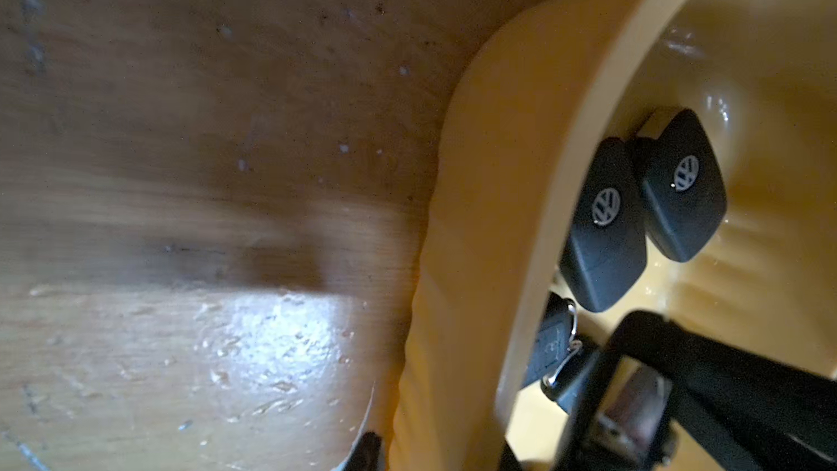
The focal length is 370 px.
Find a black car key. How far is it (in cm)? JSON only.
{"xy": [676, 167], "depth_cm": 13.8}
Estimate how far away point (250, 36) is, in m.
0.087
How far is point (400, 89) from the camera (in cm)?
10.5
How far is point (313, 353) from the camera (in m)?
0.125
